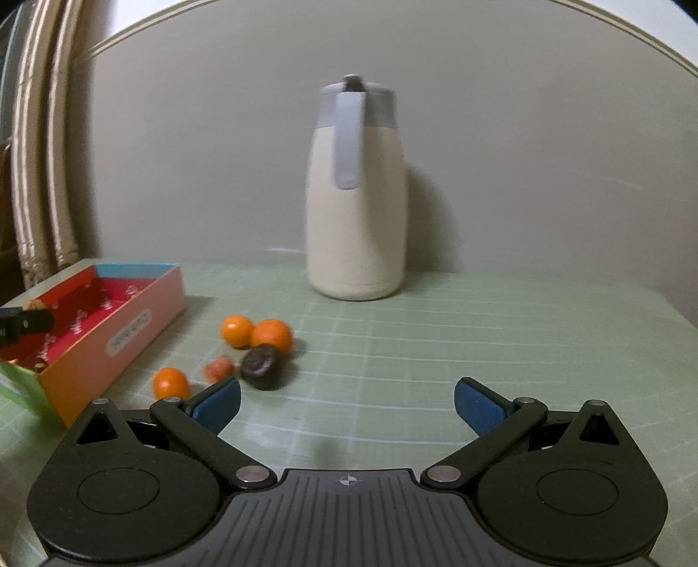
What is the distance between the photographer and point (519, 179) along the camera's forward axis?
447 mm

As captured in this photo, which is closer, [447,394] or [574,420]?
[574,420]

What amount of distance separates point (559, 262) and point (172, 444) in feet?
1.961

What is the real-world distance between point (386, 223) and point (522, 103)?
1.067 feet

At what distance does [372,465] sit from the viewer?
0.189m

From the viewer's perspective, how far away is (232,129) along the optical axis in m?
0.490

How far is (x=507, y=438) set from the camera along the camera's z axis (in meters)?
0.068

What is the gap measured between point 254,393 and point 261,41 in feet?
1.813

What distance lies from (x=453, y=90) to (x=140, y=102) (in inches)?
23.80

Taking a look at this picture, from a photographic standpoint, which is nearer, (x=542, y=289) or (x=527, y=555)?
(x=527, y=555)

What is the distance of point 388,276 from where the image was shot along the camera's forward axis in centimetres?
40.5

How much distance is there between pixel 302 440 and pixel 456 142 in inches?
18.15

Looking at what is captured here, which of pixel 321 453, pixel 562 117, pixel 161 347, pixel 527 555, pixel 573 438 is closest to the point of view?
pixel 527 555

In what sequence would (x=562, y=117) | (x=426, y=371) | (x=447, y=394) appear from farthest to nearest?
(x=562, y=117) > (x=426, y=371) > (x=447, y=394)

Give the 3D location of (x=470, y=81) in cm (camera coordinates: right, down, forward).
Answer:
(19.3, -34.3, 39.9)

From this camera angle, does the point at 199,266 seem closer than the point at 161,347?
No

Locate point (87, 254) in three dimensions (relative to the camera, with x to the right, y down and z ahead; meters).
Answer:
(-0.681, -0.125, 0.653)

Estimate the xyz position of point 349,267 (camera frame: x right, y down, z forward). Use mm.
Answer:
(2, -41, 387)

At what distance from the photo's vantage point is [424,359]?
29.7 centimetres

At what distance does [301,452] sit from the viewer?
7.81 inches

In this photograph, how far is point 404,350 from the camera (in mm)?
311

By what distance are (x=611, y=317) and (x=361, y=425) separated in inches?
15.81

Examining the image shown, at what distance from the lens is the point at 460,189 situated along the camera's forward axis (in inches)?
18.67
